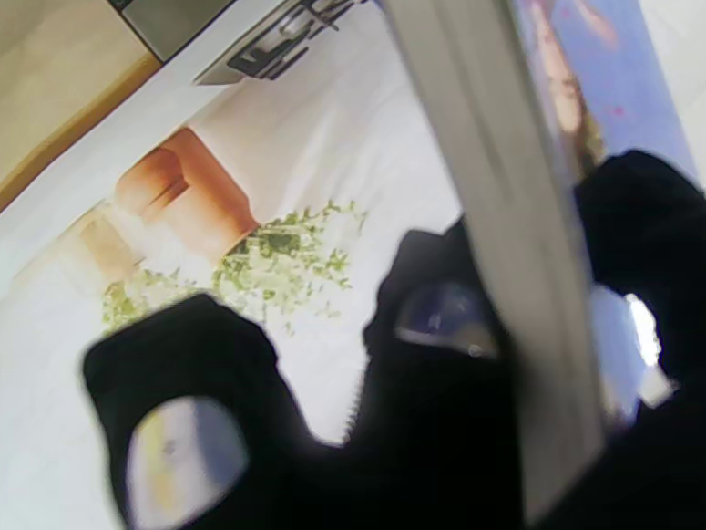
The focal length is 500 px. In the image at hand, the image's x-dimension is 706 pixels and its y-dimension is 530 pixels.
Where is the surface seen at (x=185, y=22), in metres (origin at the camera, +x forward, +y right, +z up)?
(0.521, -0.166, 0.245)

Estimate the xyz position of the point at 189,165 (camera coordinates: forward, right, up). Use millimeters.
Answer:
(527, -161, 101)

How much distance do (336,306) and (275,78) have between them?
0.24m

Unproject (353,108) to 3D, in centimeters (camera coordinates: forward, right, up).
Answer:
(50.7, 0.2, 16.0)

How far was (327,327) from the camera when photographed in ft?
1.66

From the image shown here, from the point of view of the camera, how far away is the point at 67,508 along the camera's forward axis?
51.6 cm

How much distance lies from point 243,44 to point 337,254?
23.4 centimetres

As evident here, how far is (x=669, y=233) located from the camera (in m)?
0.07

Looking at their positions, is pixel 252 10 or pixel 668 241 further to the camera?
pixel 252 10

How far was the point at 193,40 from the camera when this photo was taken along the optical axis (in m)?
0.53

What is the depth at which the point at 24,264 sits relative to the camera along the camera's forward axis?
54.6cm

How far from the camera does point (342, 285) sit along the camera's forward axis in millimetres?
505

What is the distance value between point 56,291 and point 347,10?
40.7 centimetres

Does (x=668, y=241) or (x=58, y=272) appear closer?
(x=668, y=241)

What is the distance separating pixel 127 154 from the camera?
0.54 meters

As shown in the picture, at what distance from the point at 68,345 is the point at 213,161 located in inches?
9.02

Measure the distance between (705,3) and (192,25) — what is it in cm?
50.0

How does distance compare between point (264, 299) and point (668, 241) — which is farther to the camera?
point (264, 299)

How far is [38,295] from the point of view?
54.3 cm

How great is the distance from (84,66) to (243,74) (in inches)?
6.14

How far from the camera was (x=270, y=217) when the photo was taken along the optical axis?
1.693ft
